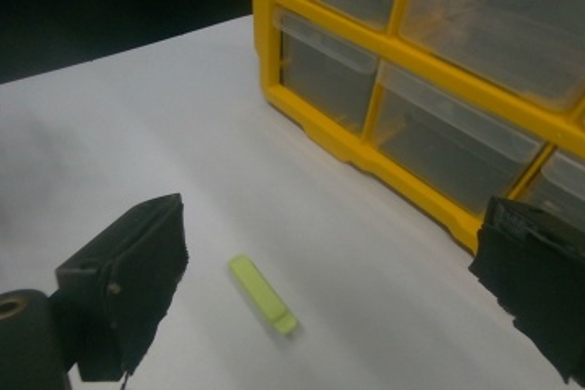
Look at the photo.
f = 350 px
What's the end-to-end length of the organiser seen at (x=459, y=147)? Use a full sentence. In the real world, the longest dimension of the organiser seen at (x=459, y=147) is about 108 mm.
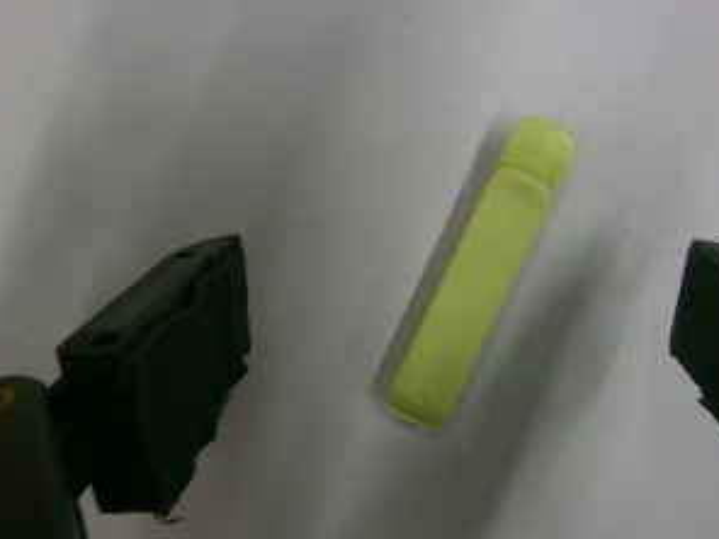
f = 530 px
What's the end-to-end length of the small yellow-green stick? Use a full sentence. In the real world, the longest dimension of the small yellow-green stick is about 68 mm.
